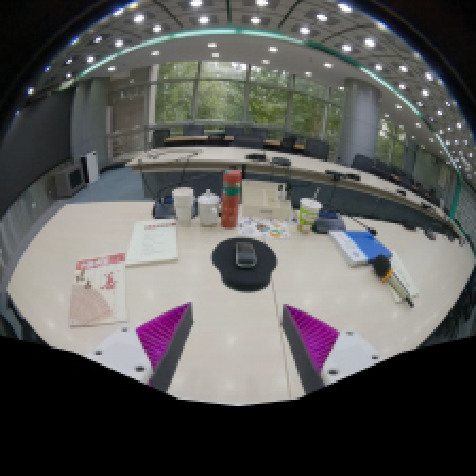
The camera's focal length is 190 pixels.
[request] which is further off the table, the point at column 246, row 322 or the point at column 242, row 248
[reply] The point at column 242, row 248.
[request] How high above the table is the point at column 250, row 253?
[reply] Approx. 2.3 cm.
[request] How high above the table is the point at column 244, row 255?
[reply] Approx. 2.4 cm.
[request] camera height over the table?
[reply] Approx. 40.7 cm.
